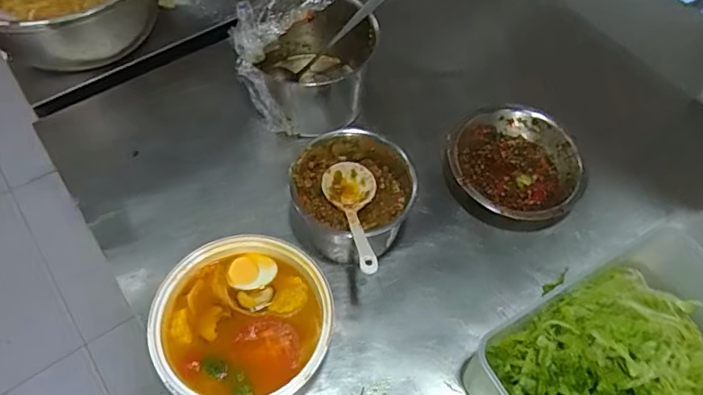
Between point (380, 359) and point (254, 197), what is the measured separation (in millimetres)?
253

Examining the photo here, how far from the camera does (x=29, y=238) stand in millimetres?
1670

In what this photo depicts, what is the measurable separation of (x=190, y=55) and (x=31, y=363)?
3.727 ft

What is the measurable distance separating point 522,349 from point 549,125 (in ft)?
1.016

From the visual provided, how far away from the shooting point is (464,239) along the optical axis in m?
0.654

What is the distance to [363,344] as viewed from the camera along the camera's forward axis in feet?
1.874

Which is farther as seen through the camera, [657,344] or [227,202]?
[227,202]

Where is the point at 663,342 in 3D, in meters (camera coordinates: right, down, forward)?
(0.322, 0.149, 0.543)

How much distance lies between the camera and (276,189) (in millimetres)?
670

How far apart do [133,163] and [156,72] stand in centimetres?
16.7

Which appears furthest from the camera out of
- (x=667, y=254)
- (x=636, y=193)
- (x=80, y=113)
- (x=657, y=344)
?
(x=636, y=193)

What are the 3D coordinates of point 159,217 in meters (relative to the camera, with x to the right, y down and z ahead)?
(-0.234, 0.024, 0.640)

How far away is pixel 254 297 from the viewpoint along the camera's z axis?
20.99 inches

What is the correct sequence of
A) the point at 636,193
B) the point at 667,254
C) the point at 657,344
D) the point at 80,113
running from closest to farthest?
the point at 657,344, the point at 667,254, the point at 80,113, the point at 636,193

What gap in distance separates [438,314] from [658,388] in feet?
0.727

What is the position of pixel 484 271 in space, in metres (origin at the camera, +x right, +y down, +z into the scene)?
(0.159, 0.088, 0.631)

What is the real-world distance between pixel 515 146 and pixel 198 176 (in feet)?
1.372

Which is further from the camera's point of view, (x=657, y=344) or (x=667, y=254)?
(x=667, y=254)

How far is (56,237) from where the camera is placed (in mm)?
1660

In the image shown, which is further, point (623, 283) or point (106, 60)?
point (106, 60)

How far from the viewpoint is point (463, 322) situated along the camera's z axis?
589 mm

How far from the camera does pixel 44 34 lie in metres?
0.644

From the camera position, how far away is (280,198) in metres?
0.662
